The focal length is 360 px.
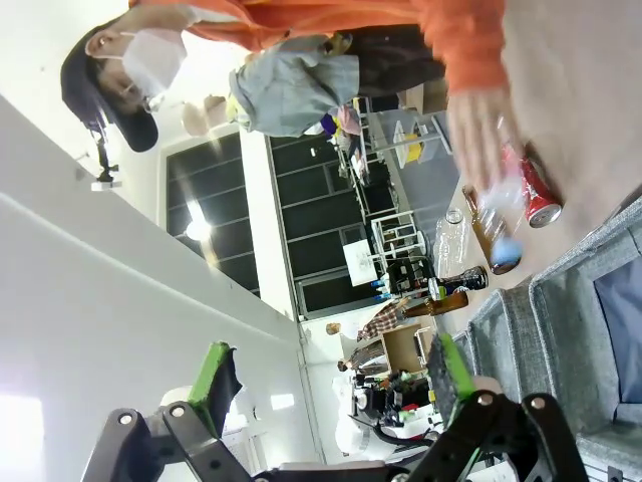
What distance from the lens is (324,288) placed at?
18.585 ft

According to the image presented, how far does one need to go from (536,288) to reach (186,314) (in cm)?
279.9

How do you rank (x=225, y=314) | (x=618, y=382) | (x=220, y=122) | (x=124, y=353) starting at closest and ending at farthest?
(x=618, y=382) < (x=220, y=122) < (x=124, y=353) < (x=225, y=314)

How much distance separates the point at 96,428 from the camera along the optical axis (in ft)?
4.809

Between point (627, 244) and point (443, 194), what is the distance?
340.3cm

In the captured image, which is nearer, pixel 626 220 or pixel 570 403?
pixel 626 220

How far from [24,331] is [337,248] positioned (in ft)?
15.701

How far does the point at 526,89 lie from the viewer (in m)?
0.405

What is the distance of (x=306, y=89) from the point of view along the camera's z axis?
4.265ft

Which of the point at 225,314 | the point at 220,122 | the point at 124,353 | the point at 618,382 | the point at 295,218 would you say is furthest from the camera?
the point at 295,218

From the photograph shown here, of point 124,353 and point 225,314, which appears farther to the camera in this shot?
point 225,314

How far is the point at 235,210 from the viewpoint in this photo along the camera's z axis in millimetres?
6001

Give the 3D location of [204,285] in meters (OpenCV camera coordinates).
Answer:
(-1.087, 0.354, 3.238)

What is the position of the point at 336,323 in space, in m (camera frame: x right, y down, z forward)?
(0.231, 1.178, 5.529)

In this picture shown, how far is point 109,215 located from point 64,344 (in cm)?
93.2

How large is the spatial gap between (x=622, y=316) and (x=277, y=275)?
5.440m

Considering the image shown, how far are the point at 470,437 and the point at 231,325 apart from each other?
12.102 feet

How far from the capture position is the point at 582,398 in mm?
343

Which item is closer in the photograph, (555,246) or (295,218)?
(555,246)

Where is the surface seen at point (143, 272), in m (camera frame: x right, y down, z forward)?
(-1.250, 0.177, 2.349)

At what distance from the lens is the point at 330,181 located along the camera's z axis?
19.457 ft

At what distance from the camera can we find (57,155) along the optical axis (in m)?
1.649

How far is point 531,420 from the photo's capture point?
0.081m
